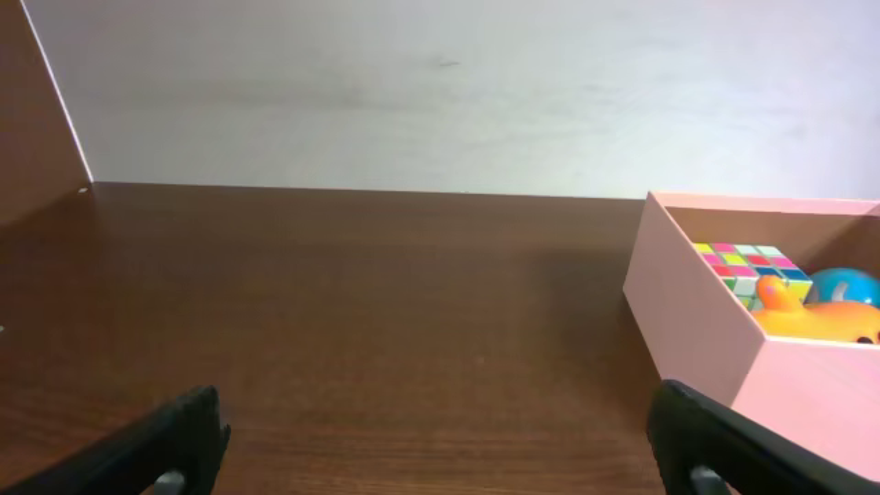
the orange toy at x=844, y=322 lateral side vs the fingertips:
right
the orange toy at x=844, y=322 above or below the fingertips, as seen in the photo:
above
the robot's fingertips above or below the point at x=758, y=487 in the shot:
above
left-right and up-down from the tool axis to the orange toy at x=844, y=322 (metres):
0.26 to the right / 0.10 down
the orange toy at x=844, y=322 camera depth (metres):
0.29
